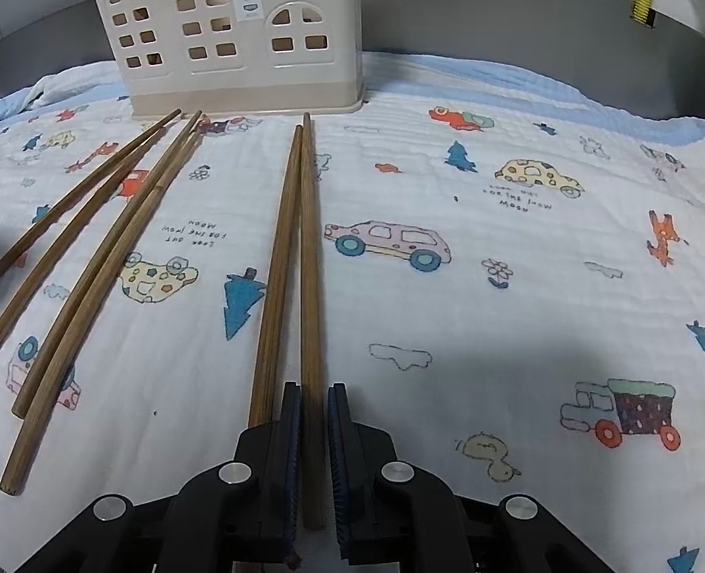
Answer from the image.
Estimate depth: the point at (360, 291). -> 0.159 metres
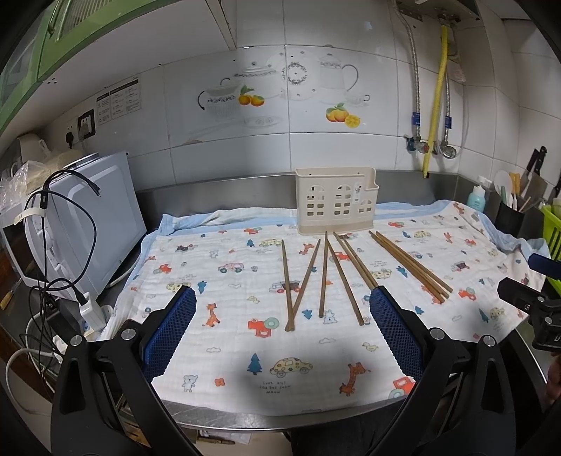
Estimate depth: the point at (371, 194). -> 0.473 metres
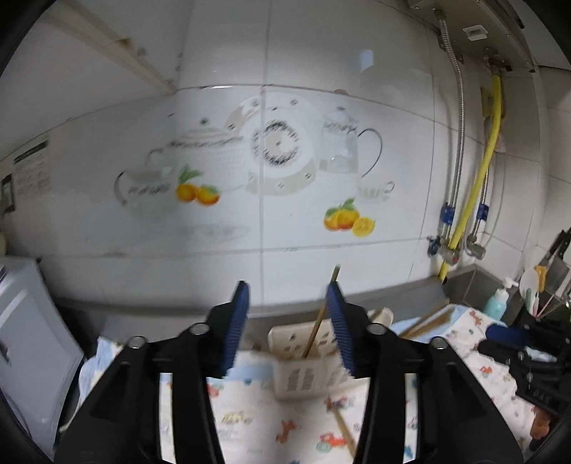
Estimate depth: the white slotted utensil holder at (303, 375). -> 0.258 metres
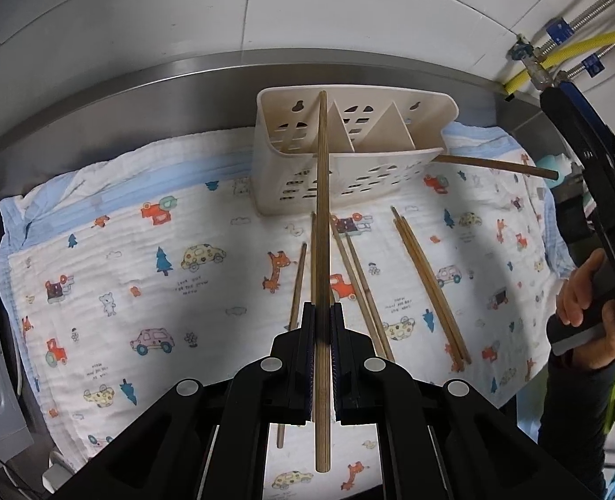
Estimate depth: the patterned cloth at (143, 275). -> 0.256 metres
